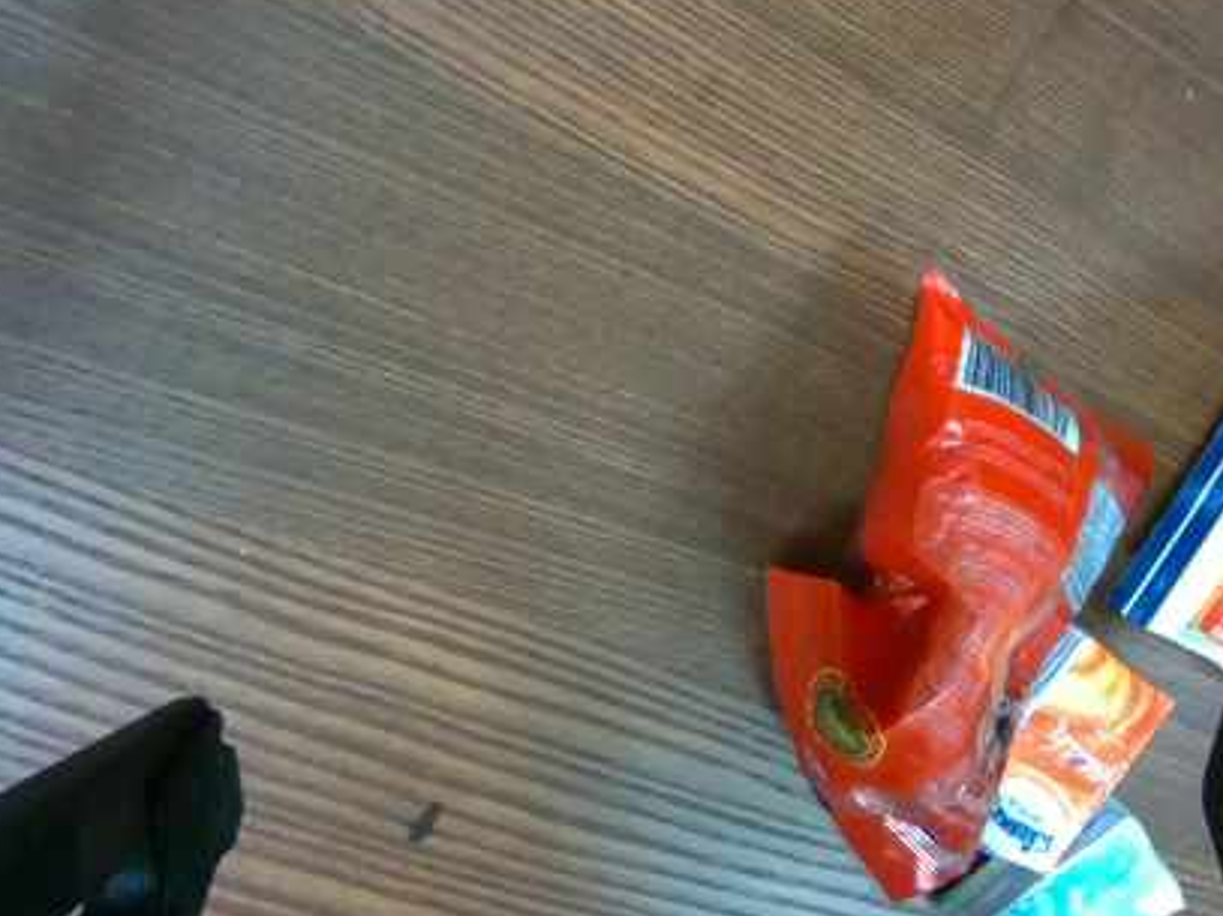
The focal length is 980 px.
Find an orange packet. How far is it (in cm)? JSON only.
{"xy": [1098, 707], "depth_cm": 29.5}
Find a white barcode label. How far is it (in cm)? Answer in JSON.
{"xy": [993, 376], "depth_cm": 24.9}
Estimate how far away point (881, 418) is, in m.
0.281
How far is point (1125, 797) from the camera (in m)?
0.346
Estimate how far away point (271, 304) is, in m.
0.227
